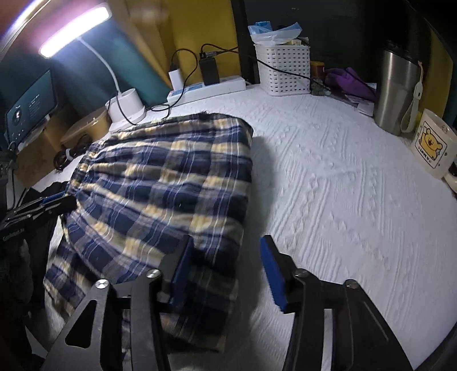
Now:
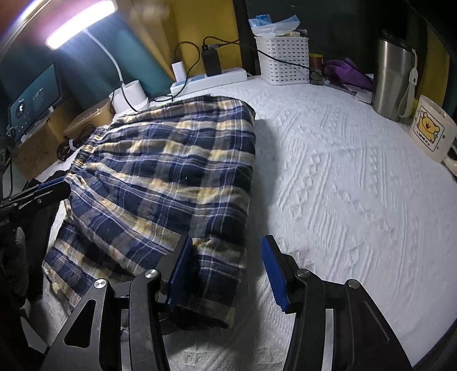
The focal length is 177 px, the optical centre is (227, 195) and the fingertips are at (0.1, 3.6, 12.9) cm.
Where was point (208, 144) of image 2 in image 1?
[203, 169]
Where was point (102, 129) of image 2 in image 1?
[96, 144]
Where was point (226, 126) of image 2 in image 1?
[222, 149]
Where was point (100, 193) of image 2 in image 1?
[94, 216]
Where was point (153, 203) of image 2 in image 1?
[146, 226]
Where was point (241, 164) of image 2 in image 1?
[236, 193]
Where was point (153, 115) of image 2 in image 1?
[147, 133]
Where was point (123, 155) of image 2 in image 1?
[118, 177]
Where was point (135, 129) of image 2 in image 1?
[129, 150]
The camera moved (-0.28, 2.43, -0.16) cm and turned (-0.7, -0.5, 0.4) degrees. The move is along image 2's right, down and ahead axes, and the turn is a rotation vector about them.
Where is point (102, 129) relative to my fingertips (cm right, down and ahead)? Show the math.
Same point in image 1: (96, 144)
Lens distortion: too large to triangulate
Depth by eye ≈ 20.5 cm
Right of the camera ≈ -19.1 cm
Down from the camera ≈ -10.1 cm
Offset = (right, down, depth) − fingertips = (-19.1, -10.1, 20.5) − (0.1, 3.6, 12.9) = (-19.2, -13.7, 7.6) cm
If I closed now, would that point be between the fingertips? no
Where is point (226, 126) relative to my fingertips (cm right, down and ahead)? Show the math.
Same point in image 1: (222, 149)
Lens distortion: too large to triangulate
Depth by eye ≈ 17.6 cm
Right of the camera ≈ -0.1 cm
Down from the camera ≈ -7.2 cm
Offset = (right, down, depth) − fingertips = (-0.1, -7.2, 17.6) − (0.1, 3.6, 12.9) = (-0.2, -10.8, 4.7) cm
If I closed now, would that point be between the fingertips? no
